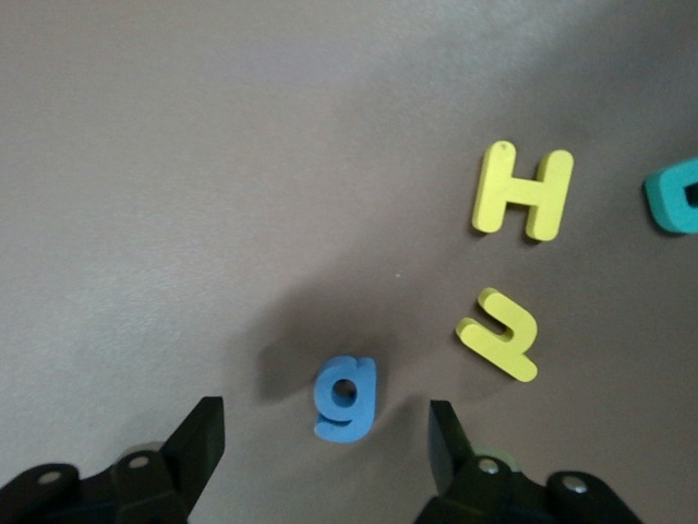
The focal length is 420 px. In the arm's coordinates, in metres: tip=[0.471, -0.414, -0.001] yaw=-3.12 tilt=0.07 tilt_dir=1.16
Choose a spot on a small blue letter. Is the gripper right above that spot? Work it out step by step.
Small blue letter: at (345, 419)
Going straight down, the gripper lands at: (325, 426)
Error right in the picture: about 0.007 m
Error up in the picture: about 0.004 m
Picture right, in the arm's axes = (cos(yaw), sin(yaw)) = (cos(-3.12), sin(-3.12)) = (-1.000, -0.022)
Picture up, in the arm's axes = (-sin(yaw), cos(yaw)) = (0.022, -1.000)
Move = error right * picture right + error up * picture up = 0.007 * (-1.000, -0.022) + 0.004 * (0.022, -1.000) = (-0.007, -0.004) m
New position = tip + move = (0.471, -0.414) + (-0.007, -0.004) = (0.464, -0.418) m
Length of the move = sqrt((-0.007)^2 + (-0.004)^2) = 0.008 m
Lined up (within 0.02 m)? 0.008 < 0.02, so yes
